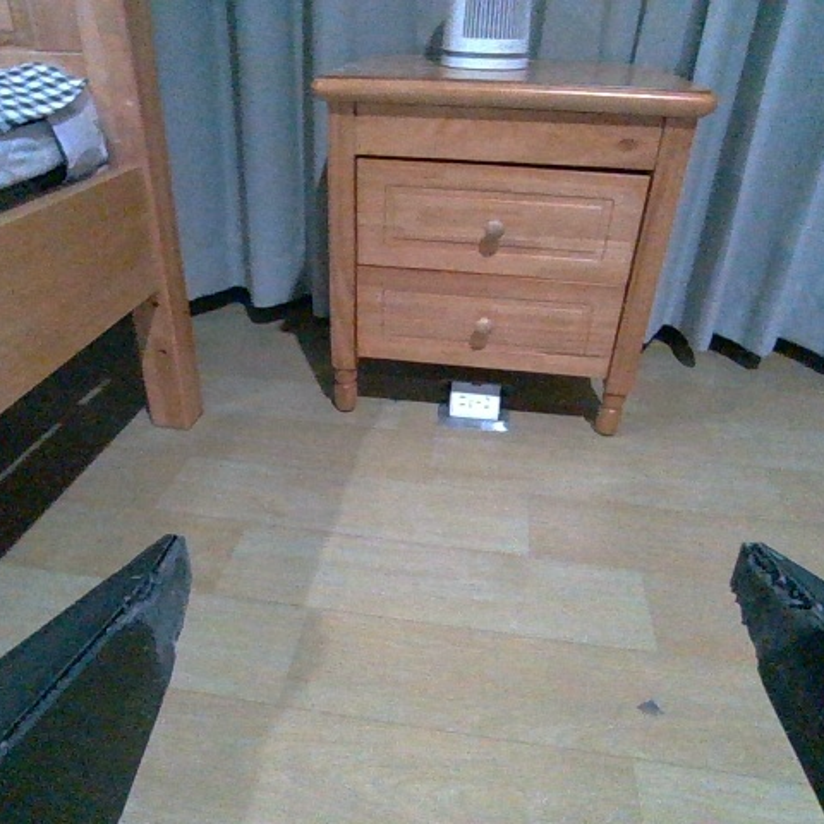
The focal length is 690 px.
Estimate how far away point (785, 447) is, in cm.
106.3
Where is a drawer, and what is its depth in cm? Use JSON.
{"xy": [553, 224], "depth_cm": 88.2}
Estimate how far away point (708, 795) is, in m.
0.578
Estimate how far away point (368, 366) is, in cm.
126.9
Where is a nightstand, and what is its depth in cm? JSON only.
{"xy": [503, 201], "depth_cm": 87.9}
